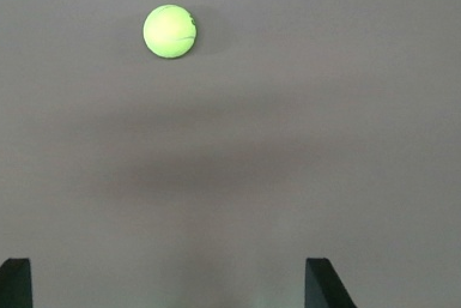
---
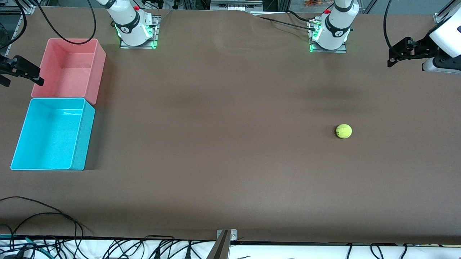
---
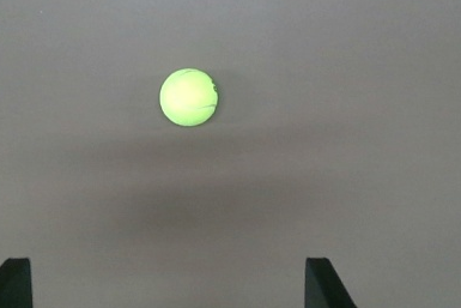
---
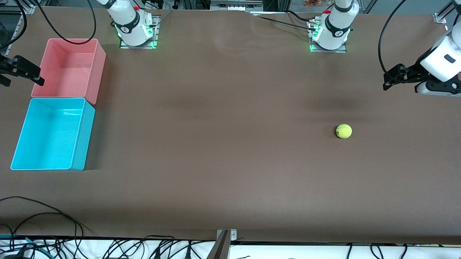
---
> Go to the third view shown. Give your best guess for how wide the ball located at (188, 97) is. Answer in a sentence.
I'd say 6.7 centimetres.
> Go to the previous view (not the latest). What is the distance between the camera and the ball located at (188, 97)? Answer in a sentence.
I'd estimate 52.6 centimetres.
